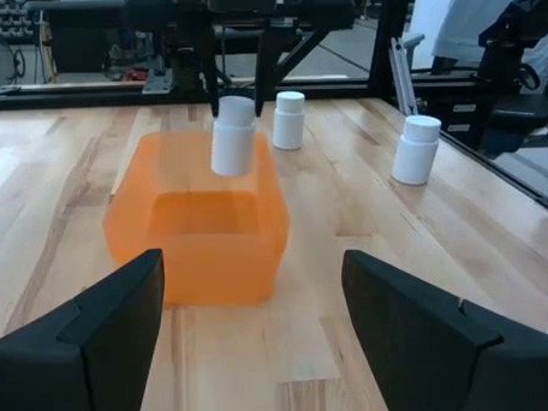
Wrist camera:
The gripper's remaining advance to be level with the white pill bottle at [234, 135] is 26.6 centimeters.
